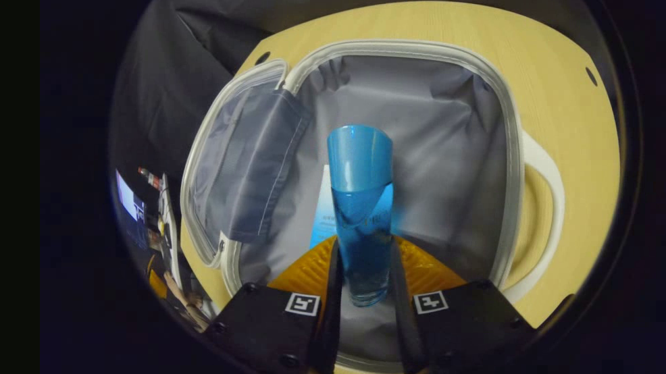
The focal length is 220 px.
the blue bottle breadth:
3.2 centimeters
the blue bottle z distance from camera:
11.8 centimeters
